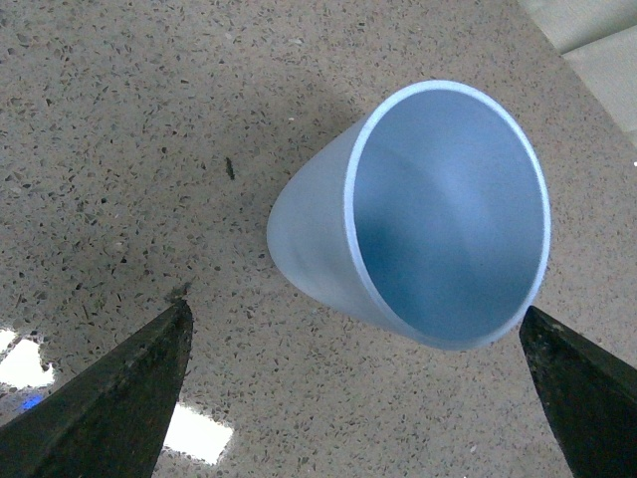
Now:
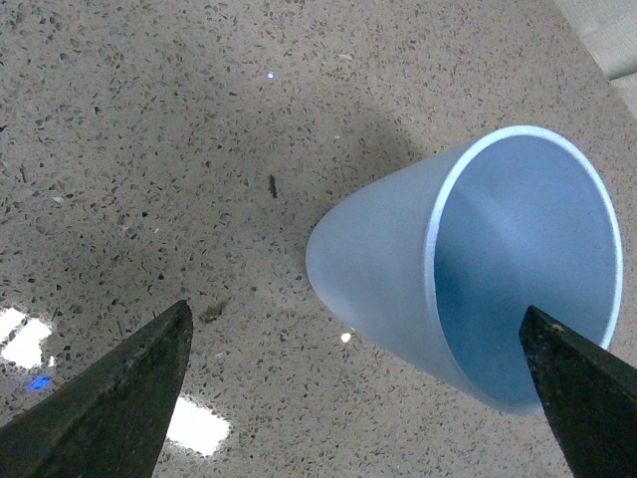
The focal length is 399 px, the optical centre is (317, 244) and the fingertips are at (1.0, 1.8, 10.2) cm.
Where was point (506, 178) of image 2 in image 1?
[438, 138]
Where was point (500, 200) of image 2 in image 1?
[439, 161]
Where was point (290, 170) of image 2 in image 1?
[246, 153]
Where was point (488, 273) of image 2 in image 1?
[437, 234]
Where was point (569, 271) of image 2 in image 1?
[506, 222]
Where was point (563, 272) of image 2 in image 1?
[501, 224]
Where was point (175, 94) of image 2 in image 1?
[127, 83]
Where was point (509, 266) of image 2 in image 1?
[454, 225]
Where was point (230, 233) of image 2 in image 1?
[190, 215]
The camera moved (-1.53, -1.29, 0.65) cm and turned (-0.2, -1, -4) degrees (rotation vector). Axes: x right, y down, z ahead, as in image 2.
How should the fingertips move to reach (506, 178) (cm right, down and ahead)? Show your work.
Same point in image 1: (438, 138)
Lens distortion: small
With the camera's turn undone = (438, 138) rotated by (0.2, 1, 4) degrees = (453, 145)
Shift in x = 453 - 506 = -53 px
Pixels from centre = 453 - 317 = 136 px
Depth = (focal length × move right - pixels from centre × move ahead) / shift = (399 × (-1.53) - 136 × 0.65) / (-53) = (-610.47 - 88.4) / (-53) = -698.87 / (-53) = 13.2 cm
Right of the camera = (x - centre x) × depth / focal length = (506 - 317) × 13.2 / 399 = 6.3 cm
Down from the camera = (y - centre y) × depth / focal length = (178 - 244) × 13.2 / 399 = -2.2 cm
Offset = (right, down, depth) - fingertips = (6.3, -2.2, 13.2) - (1.0, 1.8, 10.2) = (5.3, -4.0, 3.0) cm
Between the fingers? no
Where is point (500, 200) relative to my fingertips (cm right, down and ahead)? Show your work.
Same point in image 1: (439, 161)
Lens distortion: small
With the camera's turn undone = (439, 161) rotated by (0.2, 1, 4) degrees = (452, 168)
Shift in x = 452 - 500 = -48 px
Pixels from centre = 452 - 317 = 135 px
Depth = (focal length × move right - pixels from centre × move ahead) / shift = (399 × (-1.53) - 135 × 0.65) / (-48) = (-610.47 - 87.75) / (-48) = -698.22 / (-48) = 14.5 cm
Right of the camera = (x - centre x) × depth / focal length = (500 - 317) × 14.5 / 399 = 6.7 cm
Down from the camera = (y - centre y) × depth / focal length = (200 - 244) × 14.5 / 399 = -1.6 cm
Offset = (right, down, depth) - fingertips = (6.7, -1.6, 14.5) - (1.0, 1.8, 10.2) = (5.7, -3.4, 4.3) cm
Between the fingers? no
